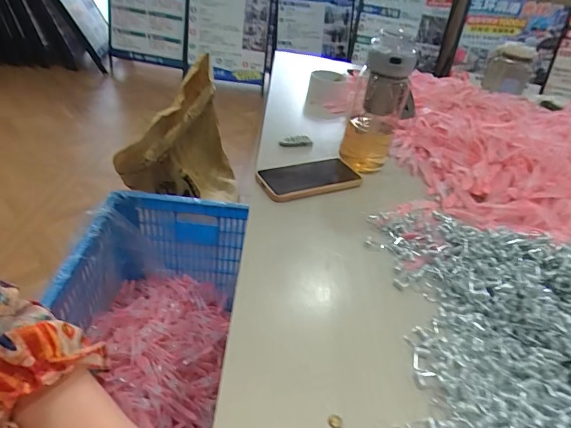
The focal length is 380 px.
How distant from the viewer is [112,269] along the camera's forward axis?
3.382 ft

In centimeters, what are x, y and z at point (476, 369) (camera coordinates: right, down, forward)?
(17.6, 14.3, 34.8)

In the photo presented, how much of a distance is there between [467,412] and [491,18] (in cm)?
253.1

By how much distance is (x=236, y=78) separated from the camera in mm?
2788

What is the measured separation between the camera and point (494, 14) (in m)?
2.187

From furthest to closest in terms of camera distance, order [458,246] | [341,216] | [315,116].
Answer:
[315,116], [341,216], [458,246]

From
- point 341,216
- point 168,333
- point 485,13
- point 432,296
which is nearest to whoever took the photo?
point 432,296

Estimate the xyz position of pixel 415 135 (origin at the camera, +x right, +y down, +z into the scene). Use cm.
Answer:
(24.7, -14.9, 71.8)

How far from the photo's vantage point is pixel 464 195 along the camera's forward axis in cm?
58.6

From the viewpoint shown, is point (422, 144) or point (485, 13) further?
point (485, 13)

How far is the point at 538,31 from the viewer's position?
7.014 ft

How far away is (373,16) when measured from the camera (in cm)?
236.2

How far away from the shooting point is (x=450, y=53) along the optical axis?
249.9cm

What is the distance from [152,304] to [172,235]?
210 mm

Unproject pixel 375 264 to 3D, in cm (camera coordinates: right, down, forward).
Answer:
(10.8, 6.0, 45.4)

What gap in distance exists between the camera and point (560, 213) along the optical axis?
53.3 cm

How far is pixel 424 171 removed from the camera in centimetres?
63.3

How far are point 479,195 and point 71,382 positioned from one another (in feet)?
1.866

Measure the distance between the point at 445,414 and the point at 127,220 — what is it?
2.903 feet

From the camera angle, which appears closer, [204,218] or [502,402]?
[502,402]

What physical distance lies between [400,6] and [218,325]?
230.0 centimetres
